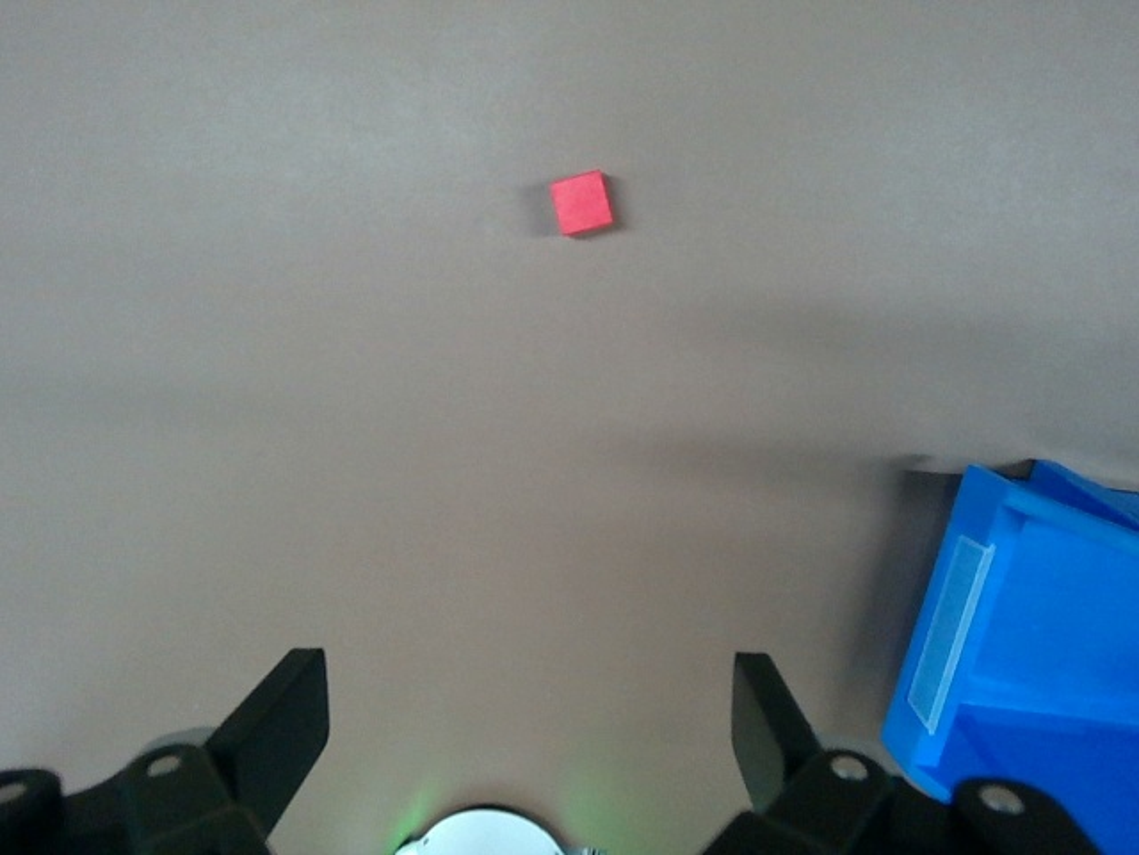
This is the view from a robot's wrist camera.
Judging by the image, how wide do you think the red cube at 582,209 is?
3.3 cm.
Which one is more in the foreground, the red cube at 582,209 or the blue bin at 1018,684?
The red cube.
